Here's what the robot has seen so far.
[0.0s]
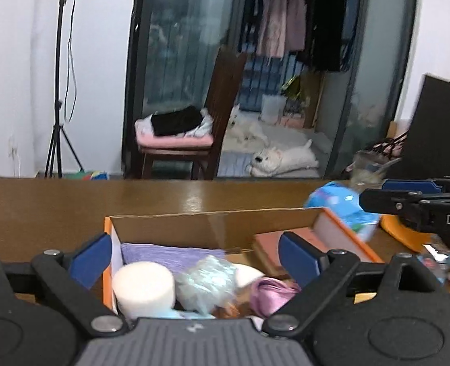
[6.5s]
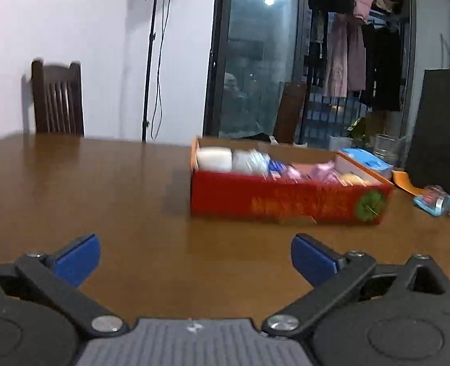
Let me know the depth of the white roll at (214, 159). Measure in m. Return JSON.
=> {"result_m": 0.487}
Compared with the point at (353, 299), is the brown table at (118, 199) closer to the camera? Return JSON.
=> {"result": false}
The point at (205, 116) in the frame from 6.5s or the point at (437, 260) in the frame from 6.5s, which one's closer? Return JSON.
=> {"result": "point at (437, 260) in the frame from 6.5s"}
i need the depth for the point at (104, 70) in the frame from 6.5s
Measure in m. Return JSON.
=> {"result_m": 1.521}
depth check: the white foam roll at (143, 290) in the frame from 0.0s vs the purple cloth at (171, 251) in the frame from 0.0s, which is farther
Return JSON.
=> {"result": "purple cloth"}
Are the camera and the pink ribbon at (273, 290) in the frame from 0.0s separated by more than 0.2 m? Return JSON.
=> {"result": true}
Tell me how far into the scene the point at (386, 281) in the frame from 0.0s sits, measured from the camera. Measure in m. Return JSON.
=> {"result_m": 0.078}
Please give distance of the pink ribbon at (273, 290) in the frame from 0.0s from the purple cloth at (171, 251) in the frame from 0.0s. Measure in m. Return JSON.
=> {"result_m": 0.133}
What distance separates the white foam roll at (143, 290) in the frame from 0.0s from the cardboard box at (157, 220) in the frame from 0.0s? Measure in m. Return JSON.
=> {"result_m": 0.121}
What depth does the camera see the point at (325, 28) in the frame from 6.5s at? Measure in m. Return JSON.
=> {"result_m": 2.863}
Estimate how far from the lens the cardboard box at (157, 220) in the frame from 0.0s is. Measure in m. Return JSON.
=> {"result_m": 0.369}
